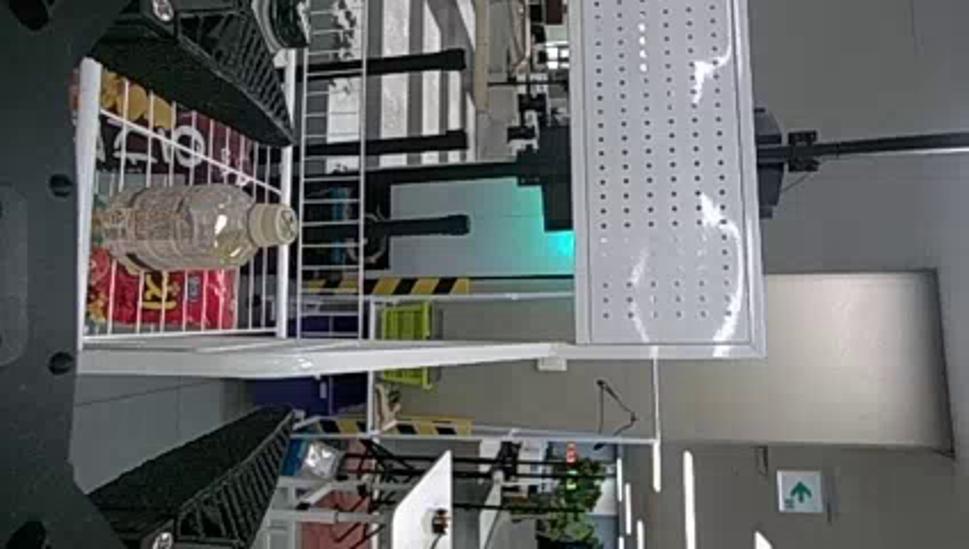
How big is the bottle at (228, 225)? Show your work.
Physical size ~ 13.2 cm
Opposite edges: (104, 231), (296, 223)
Apparent size = sqrt((296 - 104)**2 + (231 - 223)**2) = 192 px
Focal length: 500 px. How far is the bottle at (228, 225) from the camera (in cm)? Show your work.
Distance from the camera = focal length * physical size / apparent size = 500 * 13.2 / 192 = 34.4 cm
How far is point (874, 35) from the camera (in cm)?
256.9
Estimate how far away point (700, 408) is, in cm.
194.5
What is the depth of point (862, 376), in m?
1.856
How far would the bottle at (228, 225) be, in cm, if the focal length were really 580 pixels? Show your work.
Distance from the camera = focal length * physical size / apparent size = 580 * 13.2 / 192 = 39.9 cm
